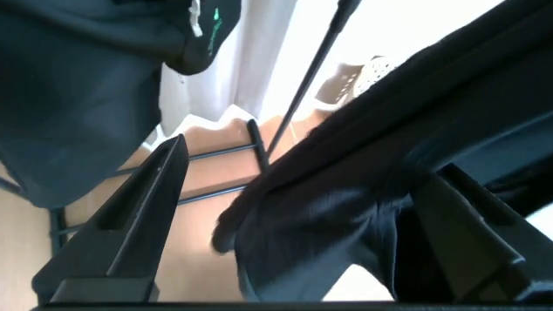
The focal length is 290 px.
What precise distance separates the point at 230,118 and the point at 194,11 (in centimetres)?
91.0

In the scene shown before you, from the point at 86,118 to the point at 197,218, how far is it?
32.74 inches

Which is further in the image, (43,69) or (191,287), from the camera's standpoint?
(191,287)

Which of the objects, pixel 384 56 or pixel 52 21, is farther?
pixel 384 56

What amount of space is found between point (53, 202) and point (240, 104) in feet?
2.947

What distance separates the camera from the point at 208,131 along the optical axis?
1.242 meters

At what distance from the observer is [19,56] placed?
0.215 meters

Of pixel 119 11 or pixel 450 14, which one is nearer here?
pixel 119 11

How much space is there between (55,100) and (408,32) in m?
1.133

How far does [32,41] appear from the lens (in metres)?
0.214

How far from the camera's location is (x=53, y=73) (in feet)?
0.802

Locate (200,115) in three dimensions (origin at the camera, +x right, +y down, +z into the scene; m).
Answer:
(-0.322, -0.169, 1.196)

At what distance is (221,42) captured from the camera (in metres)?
0.667

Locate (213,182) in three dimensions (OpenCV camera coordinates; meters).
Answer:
(-0.257, 0.109, 1.153)

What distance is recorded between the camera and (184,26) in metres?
0.398

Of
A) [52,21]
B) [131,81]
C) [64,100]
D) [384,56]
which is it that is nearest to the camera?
[52,21]

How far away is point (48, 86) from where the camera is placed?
250mm

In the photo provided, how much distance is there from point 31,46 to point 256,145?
40.76 inches

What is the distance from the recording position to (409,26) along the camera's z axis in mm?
1024

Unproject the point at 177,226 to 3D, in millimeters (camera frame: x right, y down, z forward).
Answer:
(-369, 263, 1057)

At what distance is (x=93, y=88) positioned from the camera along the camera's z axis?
290 millimetres

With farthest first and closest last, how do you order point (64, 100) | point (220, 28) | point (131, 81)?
point (220, 28) → point (131, 81) → point (64, 100)

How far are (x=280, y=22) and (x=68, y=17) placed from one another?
63.9 cm
